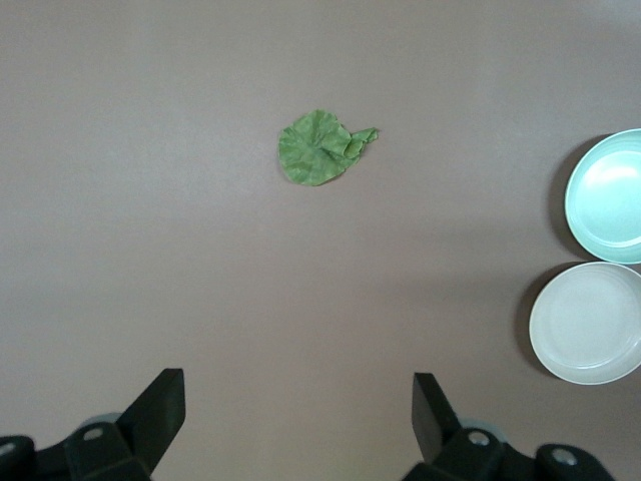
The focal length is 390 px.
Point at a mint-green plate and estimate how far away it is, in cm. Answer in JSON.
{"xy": [604, 185], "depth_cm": 58.1}
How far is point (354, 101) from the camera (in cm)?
58.5
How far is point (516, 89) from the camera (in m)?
0.575
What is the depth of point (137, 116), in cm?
59.9
